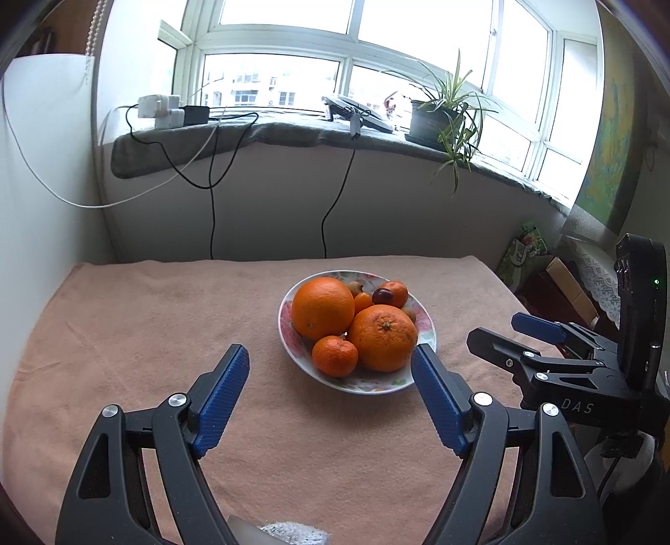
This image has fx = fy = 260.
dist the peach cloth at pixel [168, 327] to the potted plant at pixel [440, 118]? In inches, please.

about 25 inches

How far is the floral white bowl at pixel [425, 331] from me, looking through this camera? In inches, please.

about 11 inches

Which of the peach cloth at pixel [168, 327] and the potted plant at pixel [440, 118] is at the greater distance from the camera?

the potted plant

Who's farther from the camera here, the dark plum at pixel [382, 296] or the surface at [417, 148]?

the surface at [417, 148]

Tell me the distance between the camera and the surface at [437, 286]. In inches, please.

about 16 inches

